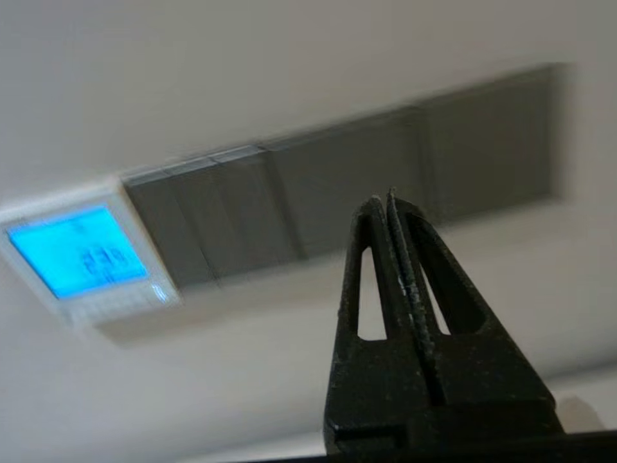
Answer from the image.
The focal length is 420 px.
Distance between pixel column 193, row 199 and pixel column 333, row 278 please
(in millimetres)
Around 117 mm, point to point.

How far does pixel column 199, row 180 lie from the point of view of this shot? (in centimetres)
Around 26.0 cm.

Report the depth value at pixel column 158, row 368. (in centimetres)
Roughly 37.0 cm from the viewpoint.

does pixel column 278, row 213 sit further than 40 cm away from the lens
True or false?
False

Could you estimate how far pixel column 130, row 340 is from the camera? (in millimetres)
The depth is 350 mm.

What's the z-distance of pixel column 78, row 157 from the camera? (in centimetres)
Pixel column 78, row 157 sits about 24.9 cm away.

